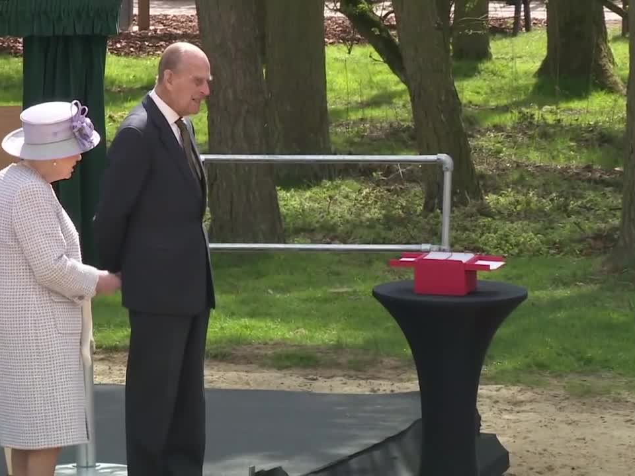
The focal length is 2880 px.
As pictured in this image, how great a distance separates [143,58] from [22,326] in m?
39.7

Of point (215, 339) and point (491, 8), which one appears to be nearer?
point (215, 339)

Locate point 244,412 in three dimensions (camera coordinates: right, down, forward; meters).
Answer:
(-0.40, 0.95, 15.66)

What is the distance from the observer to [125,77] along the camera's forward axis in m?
45.9

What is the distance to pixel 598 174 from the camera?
33.6 metres

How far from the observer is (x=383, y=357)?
19397 mm

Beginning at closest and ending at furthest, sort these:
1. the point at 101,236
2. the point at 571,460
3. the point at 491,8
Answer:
the point at 101,236
the point at 571,460
the point at 491,8

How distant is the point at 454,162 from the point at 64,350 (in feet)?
65.3

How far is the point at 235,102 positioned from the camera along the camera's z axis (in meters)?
25.9

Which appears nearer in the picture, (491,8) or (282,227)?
(282,227)

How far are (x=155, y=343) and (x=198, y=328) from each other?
314 millimetres

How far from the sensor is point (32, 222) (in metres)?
10.3

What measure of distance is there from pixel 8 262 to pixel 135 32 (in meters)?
46.0

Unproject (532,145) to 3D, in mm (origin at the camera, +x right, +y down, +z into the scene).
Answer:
(2712, -1166, 36409)

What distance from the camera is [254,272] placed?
25308 mm

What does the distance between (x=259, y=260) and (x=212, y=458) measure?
1227cm

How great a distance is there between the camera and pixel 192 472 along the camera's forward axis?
1222cm

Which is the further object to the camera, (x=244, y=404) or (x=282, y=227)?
(x=282, y=227)

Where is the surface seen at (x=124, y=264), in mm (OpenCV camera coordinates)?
(-787, 109, 11703)

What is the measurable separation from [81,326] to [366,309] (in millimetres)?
11276

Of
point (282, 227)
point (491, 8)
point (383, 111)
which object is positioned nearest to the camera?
point (282, 227)

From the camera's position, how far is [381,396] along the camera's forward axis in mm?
16396

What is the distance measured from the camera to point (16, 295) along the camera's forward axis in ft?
34.2
